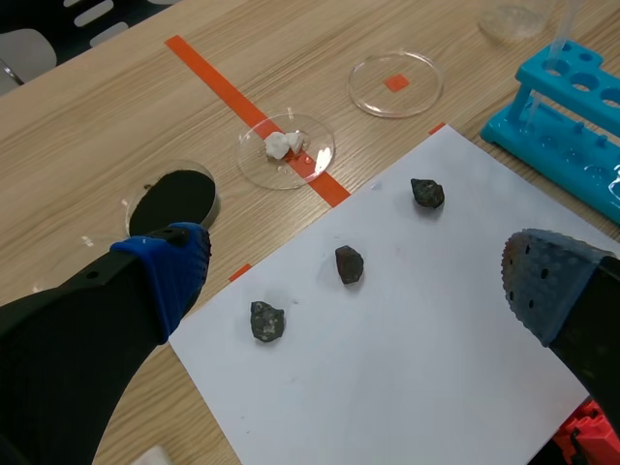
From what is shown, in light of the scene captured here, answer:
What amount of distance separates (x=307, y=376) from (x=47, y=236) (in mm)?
262

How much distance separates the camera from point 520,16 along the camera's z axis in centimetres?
40.4

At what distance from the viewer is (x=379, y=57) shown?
1.307 ft

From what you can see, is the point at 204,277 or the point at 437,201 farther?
the point at 437,201

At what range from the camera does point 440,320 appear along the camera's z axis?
0.263m

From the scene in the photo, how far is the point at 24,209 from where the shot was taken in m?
0.352

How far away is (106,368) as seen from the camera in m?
0.077

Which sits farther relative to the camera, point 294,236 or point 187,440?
point 294,236

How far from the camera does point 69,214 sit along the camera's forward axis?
1.128ft

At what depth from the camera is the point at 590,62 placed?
0.865ft

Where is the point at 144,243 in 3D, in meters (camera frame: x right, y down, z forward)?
(-0.041, 0.001, 0.092)

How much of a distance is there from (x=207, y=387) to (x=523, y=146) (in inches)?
11.80

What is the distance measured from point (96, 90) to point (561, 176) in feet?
1.540

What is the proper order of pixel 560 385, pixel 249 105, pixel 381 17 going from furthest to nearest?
1. pixel 381 17
2. pixel 249 105
3. pixel 560 385

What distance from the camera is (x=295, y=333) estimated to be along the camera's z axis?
0.269m

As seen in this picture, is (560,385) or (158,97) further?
(158,97)

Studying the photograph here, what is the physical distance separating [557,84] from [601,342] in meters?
0.243

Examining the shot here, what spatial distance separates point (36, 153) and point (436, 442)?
445 mm

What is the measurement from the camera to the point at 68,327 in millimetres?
67

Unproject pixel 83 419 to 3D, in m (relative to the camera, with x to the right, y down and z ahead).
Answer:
(-0.044, 0.035, 0.072)

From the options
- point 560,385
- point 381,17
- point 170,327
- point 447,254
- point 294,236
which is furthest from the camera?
point 381,17

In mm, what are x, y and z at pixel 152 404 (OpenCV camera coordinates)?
(-110, 112, 257)

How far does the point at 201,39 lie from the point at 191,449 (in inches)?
16.89
